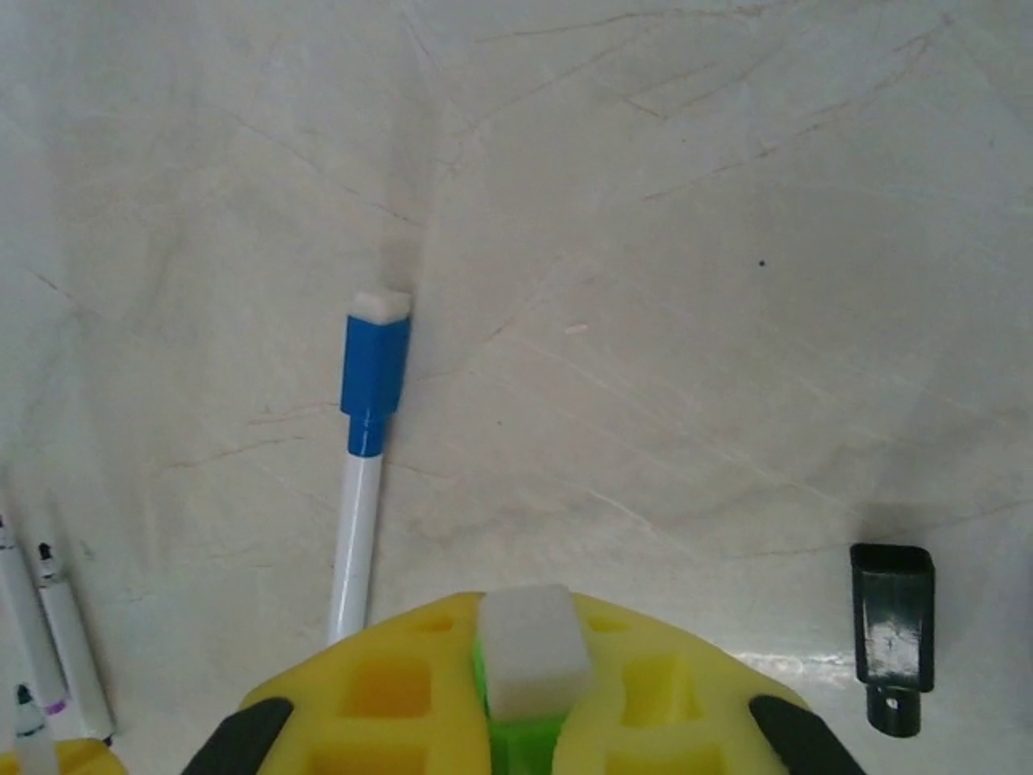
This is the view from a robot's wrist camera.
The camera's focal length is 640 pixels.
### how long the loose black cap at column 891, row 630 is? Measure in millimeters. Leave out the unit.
36

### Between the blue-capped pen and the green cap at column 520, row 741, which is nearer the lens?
green cap

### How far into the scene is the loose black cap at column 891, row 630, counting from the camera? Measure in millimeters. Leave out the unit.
114

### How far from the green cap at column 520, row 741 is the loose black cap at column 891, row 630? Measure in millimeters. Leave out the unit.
87

